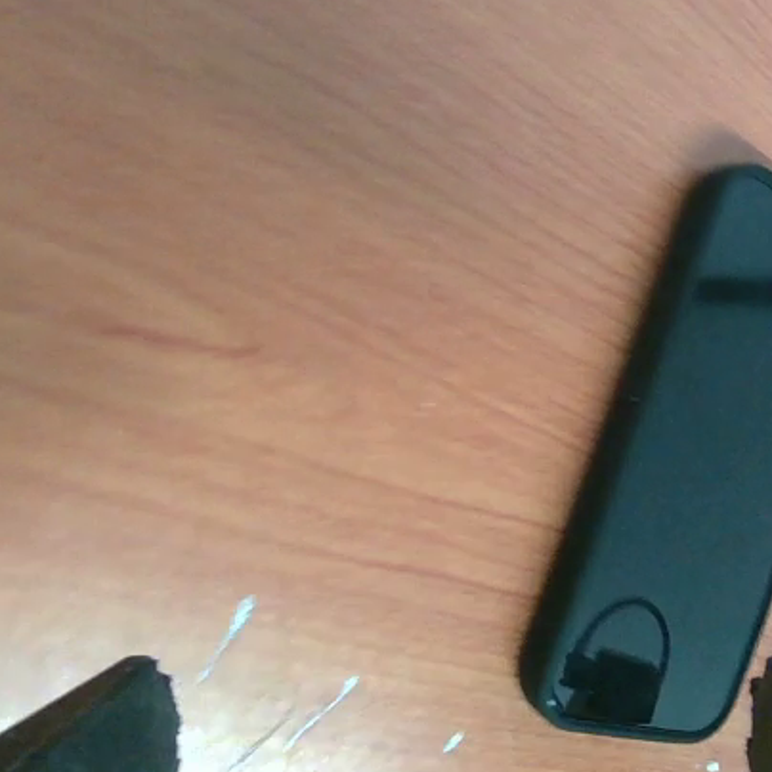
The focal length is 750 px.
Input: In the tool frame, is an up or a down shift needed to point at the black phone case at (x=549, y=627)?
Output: down
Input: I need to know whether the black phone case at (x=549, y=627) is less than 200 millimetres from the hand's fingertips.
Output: yes
